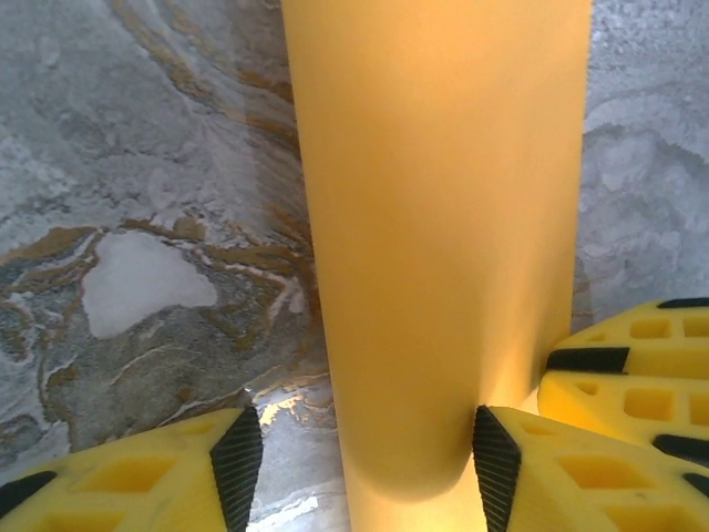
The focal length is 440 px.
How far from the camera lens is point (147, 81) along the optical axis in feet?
0.226

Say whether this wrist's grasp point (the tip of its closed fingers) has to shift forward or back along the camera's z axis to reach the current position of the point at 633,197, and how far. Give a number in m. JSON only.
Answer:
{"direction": "forward", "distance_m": 0.042}

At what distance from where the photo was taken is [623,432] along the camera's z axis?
96 mm

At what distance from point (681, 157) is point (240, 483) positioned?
16.1 centimetres

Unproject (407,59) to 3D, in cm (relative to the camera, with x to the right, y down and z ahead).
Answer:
(0.8, -3.4, 7.0)

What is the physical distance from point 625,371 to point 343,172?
0.099m

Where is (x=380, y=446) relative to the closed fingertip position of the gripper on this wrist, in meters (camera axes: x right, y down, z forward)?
(0.003, 0.005, 0.004)

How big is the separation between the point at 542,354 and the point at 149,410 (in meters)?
0.101

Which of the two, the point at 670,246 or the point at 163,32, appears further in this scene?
the point at 670,246

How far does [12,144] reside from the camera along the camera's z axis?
6.3 centimetres

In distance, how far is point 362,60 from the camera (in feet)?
0.229

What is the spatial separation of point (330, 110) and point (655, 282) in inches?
5.51

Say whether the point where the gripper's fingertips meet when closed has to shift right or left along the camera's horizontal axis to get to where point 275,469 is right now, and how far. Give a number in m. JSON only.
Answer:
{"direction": "left", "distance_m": 0.021}

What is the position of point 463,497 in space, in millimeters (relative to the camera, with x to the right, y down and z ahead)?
(26, 57, 108)

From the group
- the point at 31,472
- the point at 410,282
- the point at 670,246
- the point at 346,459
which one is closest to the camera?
the point at 31,472

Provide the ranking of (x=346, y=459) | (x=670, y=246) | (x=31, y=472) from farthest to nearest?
(x=670, y=246) > (x=346, y=459) > (x=31, y=472)

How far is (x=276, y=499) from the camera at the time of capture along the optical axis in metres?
0.102

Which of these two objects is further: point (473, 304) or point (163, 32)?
point (473, 304)

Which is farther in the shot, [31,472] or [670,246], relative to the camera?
[670,246]

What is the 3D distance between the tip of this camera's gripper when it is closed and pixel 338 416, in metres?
0.012

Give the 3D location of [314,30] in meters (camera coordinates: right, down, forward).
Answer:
(-0.008, -0.039, 0.071)

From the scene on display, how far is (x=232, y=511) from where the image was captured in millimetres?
76

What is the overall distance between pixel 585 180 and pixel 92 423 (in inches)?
5.20

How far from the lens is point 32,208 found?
0.218 ft

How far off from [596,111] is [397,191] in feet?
0.248

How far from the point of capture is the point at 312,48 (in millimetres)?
72

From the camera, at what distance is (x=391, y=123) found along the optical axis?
7.3 cm
